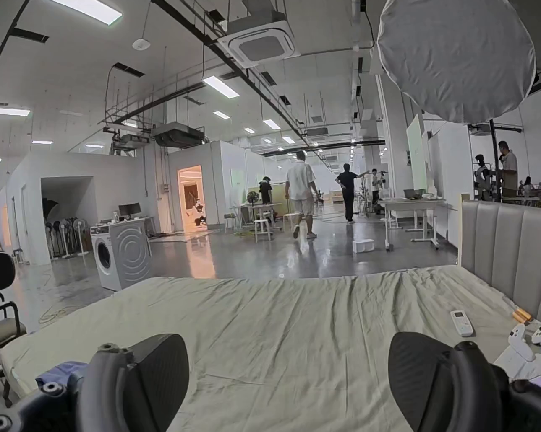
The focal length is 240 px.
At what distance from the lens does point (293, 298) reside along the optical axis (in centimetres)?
97.7

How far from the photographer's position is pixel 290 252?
4.021m

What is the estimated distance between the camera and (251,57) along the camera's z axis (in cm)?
335.5

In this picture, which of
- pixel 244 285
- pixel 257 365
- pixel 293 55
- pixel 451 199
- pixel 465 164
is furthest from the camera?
pixel 293 55

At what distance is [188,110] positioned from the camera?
25.733ft

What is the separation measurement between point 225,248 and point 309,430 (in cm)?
470.9

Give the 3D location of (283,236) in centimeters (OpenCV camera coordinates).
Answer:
(30.0, 47.5, 549.9)

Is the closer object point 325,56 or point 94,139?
point 325,56

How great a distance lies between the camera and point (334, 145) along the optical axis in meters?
7.608

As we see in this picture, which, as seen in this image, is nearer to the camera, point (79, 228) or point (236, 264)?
point (236, 264)

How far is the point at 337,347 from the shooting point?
1.934 ft

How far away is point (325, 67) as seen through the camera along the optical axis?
670.2 cm

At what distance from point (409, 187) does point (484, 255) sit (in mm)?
5359

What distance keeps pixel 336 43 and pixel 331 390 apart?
24.406ft

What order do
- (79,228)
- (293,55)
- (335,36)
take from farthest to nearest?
1. (79,228)
2. (335,36)
3. (293,55)

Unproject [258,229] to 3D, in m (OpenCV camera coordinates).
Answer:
(-0.307, 0.345, 5.965)

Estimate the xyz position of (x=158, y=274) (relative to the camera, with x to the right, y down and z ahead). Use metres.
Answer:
(-1.748, 0.872, 3.361)

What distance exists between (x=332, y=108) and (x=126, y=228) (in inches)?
337.59

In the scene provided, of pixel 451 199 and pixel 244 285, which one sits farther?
pixel 451 199

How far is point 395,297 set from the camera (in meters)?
0.815

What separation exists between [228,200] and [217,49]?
4.935 metres

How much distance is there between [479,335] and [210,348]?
2.698 ft

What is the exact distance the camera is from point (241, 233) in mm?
6429
